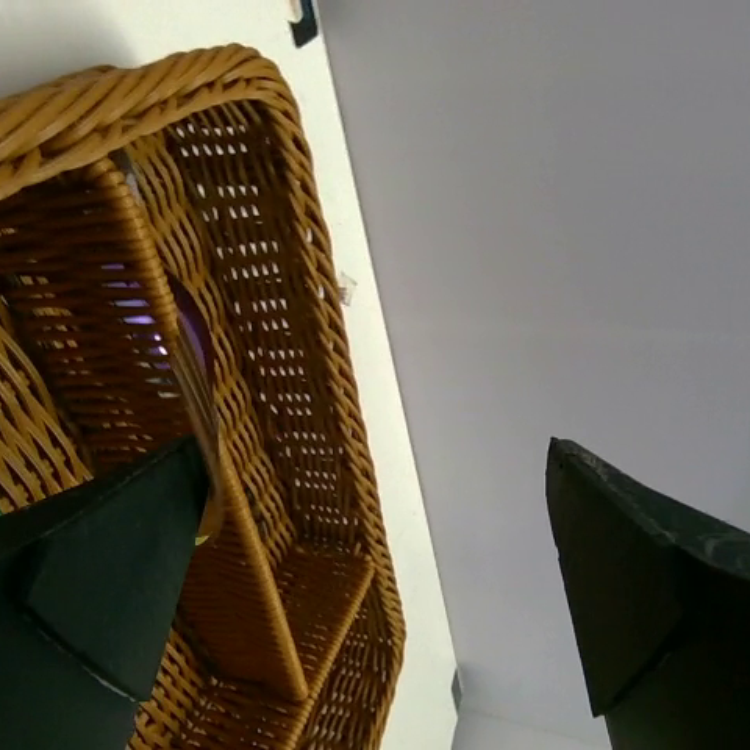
Query: camera to the wicker tray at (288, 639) distance pls
No need to be exact.
Result: 27 cm
Query: Is the wicker tray to the gripper's left or to its right?
Result: Left
